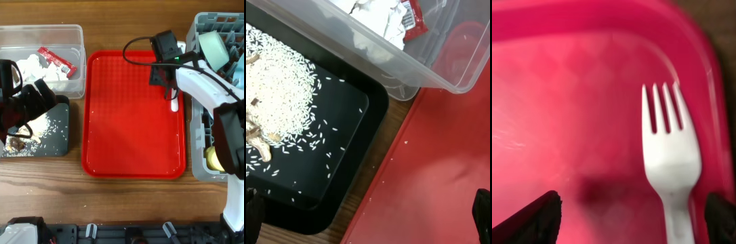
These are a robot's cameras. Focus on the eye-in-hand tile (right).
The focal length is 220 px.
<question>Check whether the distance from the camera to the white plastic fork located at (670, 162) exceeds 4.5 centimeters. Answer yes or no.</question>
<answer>Yes.</answer>
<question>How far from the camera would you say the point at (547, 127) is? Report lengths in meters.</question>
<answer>0.112 meters.</answer>
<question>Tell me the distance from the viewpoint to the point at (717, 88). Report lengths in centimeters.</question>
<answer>9.2 centimeters.</answer>
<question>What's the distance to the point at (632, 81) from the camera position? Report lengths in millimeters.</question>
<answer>108 millimeters.</answer>
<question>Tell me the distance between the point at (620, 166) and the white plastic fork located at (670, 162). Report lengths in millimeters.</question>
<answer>25 millimeters.</answer>
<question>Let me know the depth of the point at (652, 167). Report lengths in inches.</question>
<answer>4.0 inches.</answer>
